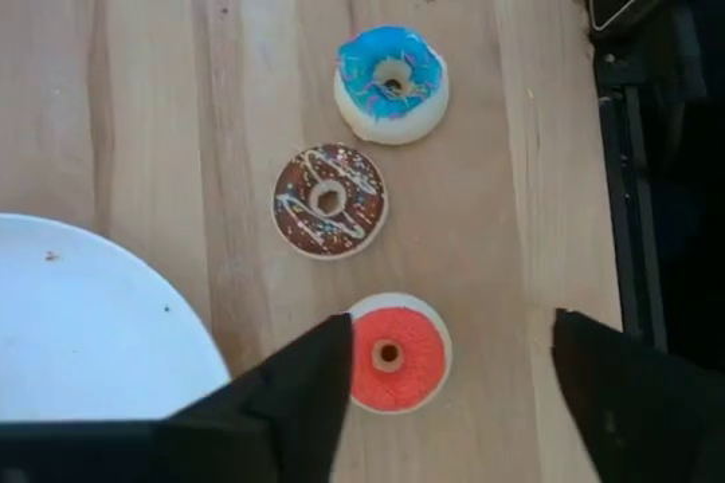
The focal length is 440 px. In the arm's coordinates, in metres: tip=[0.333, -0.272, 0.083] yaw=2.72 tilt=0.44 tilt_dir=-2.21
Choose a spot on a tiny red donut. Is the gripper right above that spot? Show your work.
Tiny red donut: pixel (396, 356)
Spot straight below the gripper: (417, 306)
Offset right in the picture ≈ -0.008 m
Offset up in the picture ≈ -0.020 m
Picture right, in the arm's axes = (cos(yaw), sin(yaw)) = (cos(2.72), sin(2.72)) = (-0.912, 0.409)
Picture up, in the arm's axes = (-sin(yaw), cos(yaw)) = (-0.409, -0.912)
Move = offset right × picture right + offset up × picture up = -0.008 × (-0.912, 0.409) + (-0.020) × (-0.409, -0.912) = (0.015, 0.015) m
Goal = tip + move = (0.333, -0.272) + (0.015, 0.015) = (0.348, -0.257) m
Distance to move = √(0.015² + 0.015²) = 0.021 m
Lined up (within 0.02 m)? 0.021 ≥ 0.02, so no
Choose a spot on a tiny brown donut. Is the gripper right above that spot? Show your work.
Tiny brown donut: pixel (329, 201)
Spot straight below the gripper: (417, 306)
Offset right in the picture ≈ -0.037 m
Offset up in the picture ≈ 0.044 m
Picture right, in the arm's axes = (cos(yaw), sin(yaw)) = (cos(2.72), sin(2.72)) = (-0.912, 0.409)
Picture up, in the arm's axes = (-sin(yaw), cos(yaw)) = (-0.409, -0.912)
Move = offset right × picture right + offset up × picture up = -0.037 × (-0.912, 0.409) + 0.044 × (-0.409, -0.912) = (0.016, -0.055) m
Goal = tip + move = (0.333, -0.272) + (0.016, -0.055) = (0.349, -0.327) m
Distance to move = √(0.016² + (-0.055)²) = 0.057 m
Lined up (within 0.02 m)? 0.057 ≥ 0.02, so no
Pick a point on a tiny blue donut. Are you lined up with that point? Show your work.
Tiny blue donut: pixel (392, 83)
Spot straight below the gripper: (417, 306)
Offset right in the picture ≈ -0.010 m
Offset up in the picture ≈ 0.094 m
Picture right, in the arm's axes = (cos(yaw), sin(yaw)) = (cos(2.72), sin(2.72)) = (-0.912, 0.409)
Picture up, in the arm's axes = (-sin(yaw), cos(yaw)) = (-0.409, -0.912)
Move = offset right × picture right + offset up × picture up = -0.010 × (-0.912, 0.409) + 0.094 × (-0.409, -0.912) = (-0.029, -0.090) m
Goal = tip + move = (0.333, -0.272) + (-0.029, -0.090) = (0.304, -0.362) m
Distance to move = √((-0.029)² + (-0.090)²) = 0.095 m
Lined up (within 0.02 m)? 0.095 ≥ 0.02, so no
